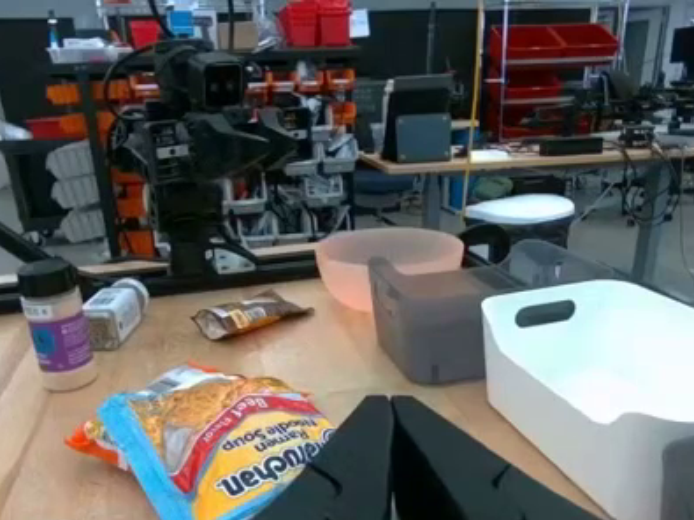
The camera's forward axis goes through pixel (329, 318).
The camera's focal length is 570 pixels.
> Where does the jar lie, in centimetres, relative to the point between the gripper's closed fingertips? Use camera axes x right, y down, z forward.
[-24.7, -5.3, 35.8]
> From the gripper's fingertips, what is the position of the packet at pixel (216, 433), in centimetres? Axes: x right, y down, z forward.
[-7.7, 4.7, 22.3]
